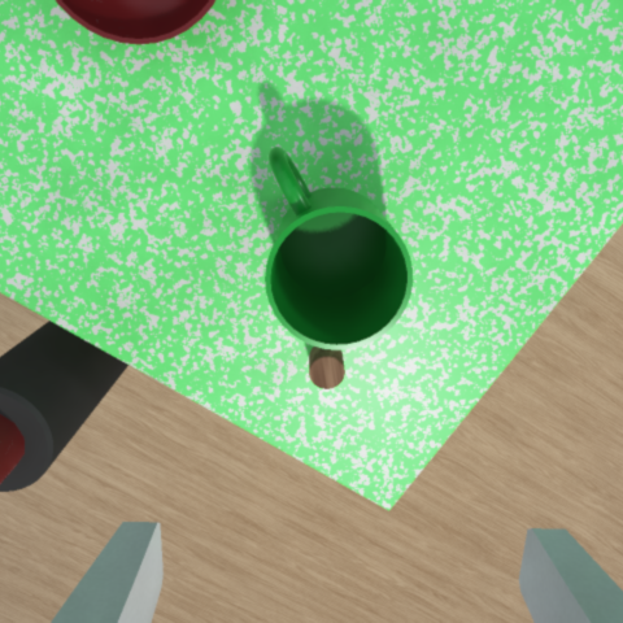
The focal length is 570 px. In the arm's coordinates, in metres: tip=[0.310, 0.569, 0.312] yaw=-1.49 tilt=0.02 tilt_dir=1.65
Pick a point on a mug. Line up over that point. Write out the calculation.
Mug: at (334, 265)
Where the gripper would land: (321, 248)
Gap right in the picture ≈ 0.009 m
Gap up in the picture ≈ -0.012 m
Picture right, in the arm's axes = (cos(yaw), sin(yaw)) = (cos(-1.49), sin(-1.49)) = (0.081, -0.997)
Picture up, in the arm's axes = (-sin(yaw), cos(yaw)) = (0.997, 0.081)
Move = gap right * picture right + gap up * picture up = 0.009 * (0.081, -0.997) + (-0.012) * (0.997, 0.081) = (-0.011, -0.010) m
Goal = tip + move = (0.310, 0.569) + (-0.011, -0.010) = (0.299, 0.559) m
Length of the move = sqrt((-0.011)^2 + (-0.010)^2) = 0.015 m
Already lined up (within 0.02 m)? 0.015 < 0.02, so yes
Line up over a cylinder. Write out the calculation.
Cylinder: at (326, 367)
Where the gripper would land: (321, 248)
Gap right in the picture ≈ 0.005 m
Gap up in the picture ≈ -0.078 m
Picture right, in the arm's axes = (cos(yaw), sin(yaw)) = (cos(-1.49), sin(-1.49)) = (0.081, -0.997)
Picture up, in the arm's axes = (-sin(yaw), cos(yaw)) = (0.997, 0.081)
Move = gap right * picture right + gap up * picture up = 0.005 * (0.081, -0.997) + (-0.078) * (0.997, 0.081) = (-0.077, -0.011) m
Goal = tip + move = (0.310, 0.569) + (-0.077, -0.011) = (0.233, 0.558) m
Length of the move = sqrt((-0.077)^2 + (-0.011)^2) = 0.078 m
Already lined up (within 0.02 m)? 0.078 >= 0.02, so no
